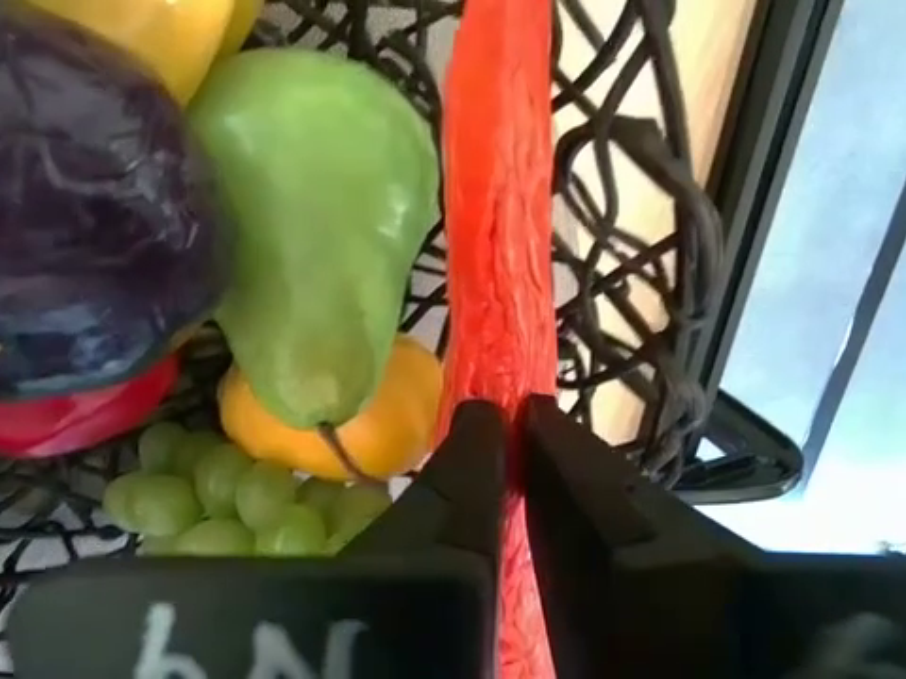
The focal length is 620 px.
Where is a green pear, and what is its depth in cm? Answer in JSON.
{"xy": [316, 227], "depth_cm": 12.5}
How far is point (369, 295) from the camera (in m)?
0.13
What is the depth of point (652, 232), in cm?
25.9
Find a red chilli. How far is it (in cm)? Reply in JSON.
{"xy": [504, 385], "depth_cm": 10.4}
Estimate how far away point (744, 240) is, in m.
0.26
